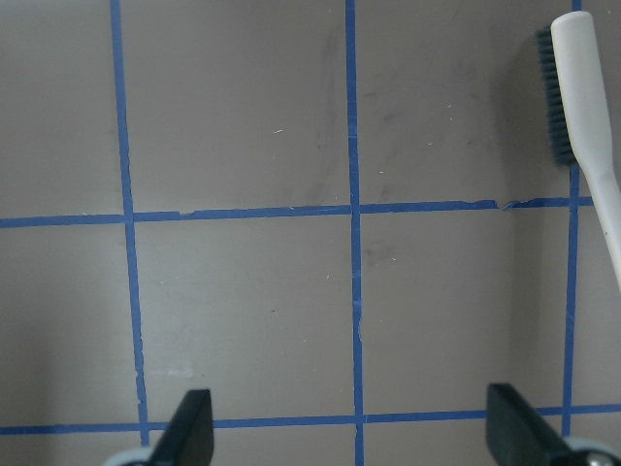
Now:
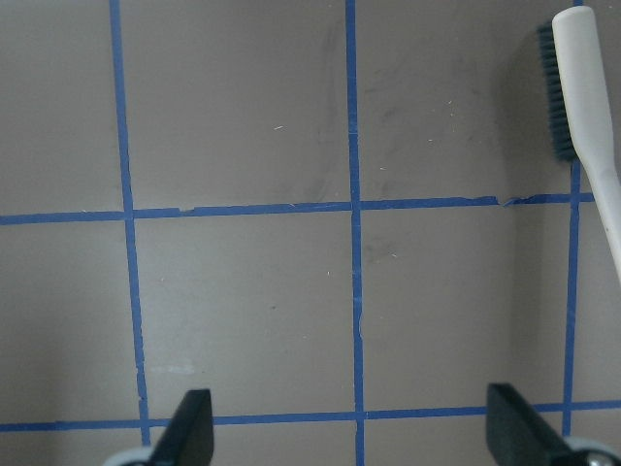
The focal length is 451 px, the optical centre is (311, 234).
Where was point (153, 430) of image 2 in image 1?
[153, 433]
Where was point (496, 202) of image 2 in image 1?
[495, 206]
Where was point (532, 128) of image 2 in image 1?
[531, 132]
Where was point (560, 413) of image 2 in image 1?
[560, 416]
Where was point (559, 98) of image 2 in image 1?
[558, 102]
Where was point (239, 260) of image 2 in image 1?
[238, 263]
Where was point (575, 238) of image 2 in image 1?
[574, 242]
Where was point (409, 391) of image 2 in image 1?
[409, 395]
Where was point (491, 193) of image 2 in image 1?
[490, 197]
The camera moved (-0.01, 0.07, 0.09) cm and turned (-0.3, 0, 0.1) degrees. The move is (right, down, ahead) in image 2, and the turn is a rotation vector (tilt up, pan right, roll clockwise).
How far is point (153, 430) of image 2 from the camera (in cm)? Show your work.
Match in image 1: (153, 433)
Lens distortion: small
With the camera's turn undone = (153, 433) rotated by (0.3, 0, -0.1) degrees = (154, 430)
Disparity in x = 154 - 153 = 1 px, too small to triangulate
Estimated depth ~ 51.1 cm
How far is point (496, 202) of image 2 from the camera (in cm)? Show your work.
Match in image 1: (495, 206)
Lens distortion: small
With the camera's turn undone = (495, 206) rotated by (0.3, 0, -0.1) degrees = (495, 203)
Disparity in x = 495 - 496 = -1 px, too small to triangulate
Estimated depth ~ 48.2 cm
